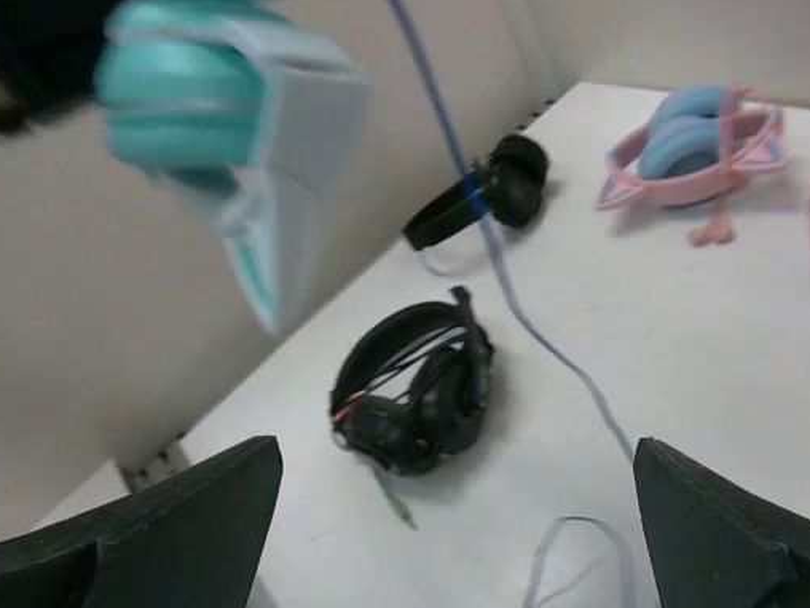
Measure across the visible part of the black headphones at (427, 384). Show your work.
Physical size ≈ 15.7 cm
Endpoints: (332, 427), (492, 356)
Apparent size = sqrt((492 - 332)^2 + (427 - 356)^2) = 175 px
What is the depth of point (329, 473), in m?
0.583
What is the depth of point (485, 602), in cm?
44.3
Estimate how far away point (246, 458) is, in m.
0.130
